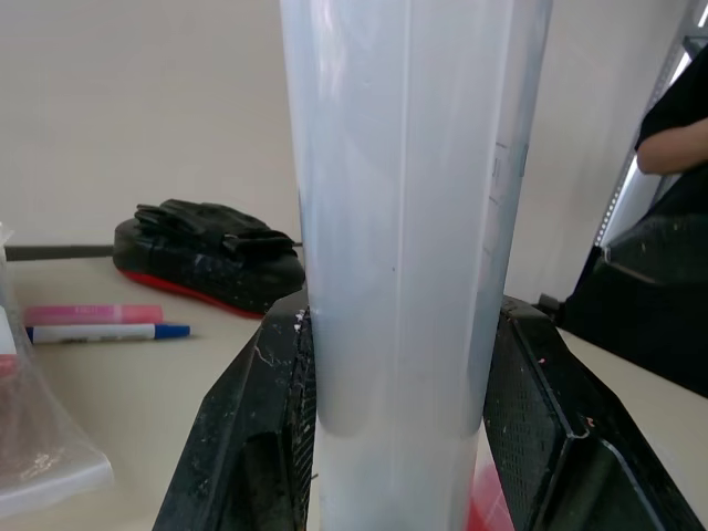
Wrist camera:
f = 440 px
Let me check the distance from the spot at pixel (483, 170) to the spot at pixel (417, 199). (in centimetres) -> about 1.0 centimetres
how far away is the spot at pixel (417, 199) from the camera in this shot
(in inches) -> about 2.5 inches
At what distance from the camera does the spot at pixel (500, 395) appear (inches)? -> about 3.1 inches
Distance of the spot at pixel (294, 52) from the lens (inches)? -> about 2.6 inches
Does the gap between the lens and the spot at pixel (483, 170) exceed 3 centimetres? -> yes
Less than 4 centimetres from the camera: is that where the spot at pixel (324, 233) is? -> no
